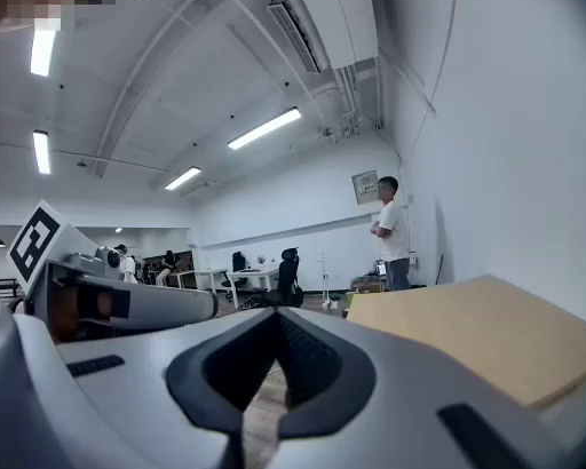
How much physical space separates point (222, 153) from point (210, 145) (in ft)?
1.386

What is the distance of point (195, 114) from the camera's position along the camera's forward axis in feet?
7.313

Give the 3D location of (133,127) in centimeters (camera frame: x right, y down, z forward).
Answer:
(-261.5, -177.2, 186.1)

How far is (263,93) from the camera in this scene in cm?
214.5

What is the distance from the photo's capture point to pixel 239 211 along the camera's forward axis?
4258 mm

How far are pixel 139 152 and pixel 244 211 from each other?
2791 mm

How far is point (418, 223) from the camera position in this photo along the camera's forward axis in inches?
98.28

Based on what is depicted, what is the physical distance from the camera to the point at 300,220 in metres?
3.599

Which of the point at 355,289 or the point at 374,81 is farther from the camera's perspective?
the point at 355,289

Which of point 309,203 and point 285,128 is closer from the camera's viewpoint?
point 285,128

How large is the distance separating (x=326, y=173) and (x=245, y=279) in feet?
10.406

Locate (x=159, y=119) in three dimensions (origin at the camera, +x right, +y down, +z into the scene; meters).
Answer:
(-2.196, -1.926, 2.042)

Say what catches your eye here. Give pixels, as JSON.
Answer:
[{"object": "table", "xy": [489, 332]}]

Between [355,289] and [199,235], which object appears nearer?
[355,289]

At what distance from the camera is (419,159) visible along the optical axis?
5.957 feet

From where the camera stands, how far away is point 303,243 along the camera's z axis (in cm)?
369.6

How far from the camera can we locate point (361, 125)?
9.220 ft

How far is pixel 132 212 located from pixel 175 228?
1.553m
